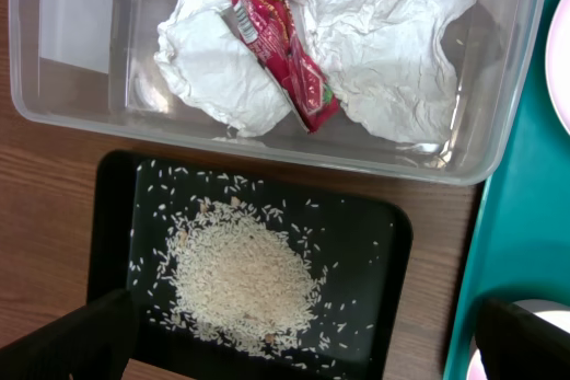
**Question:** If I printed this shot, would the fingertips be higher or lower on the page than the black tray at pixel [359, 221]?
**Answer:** Lower

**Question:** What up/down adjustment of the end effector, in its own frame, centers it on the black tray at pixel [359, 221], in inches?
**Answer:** Down 3.5 inches

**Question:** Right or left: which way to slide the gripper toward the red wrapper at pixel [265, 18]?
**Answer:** Left

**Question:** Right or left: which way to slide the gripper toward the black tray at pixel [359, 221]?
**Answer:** Right

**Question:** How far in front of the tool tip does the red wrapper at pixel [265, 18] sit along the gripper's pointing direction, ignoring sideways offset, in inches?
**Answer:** Approximately 8.9 inches

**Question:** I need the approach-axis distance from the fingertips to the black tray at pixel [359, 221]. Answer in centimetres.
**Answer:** Approximately 18.7 centimetres

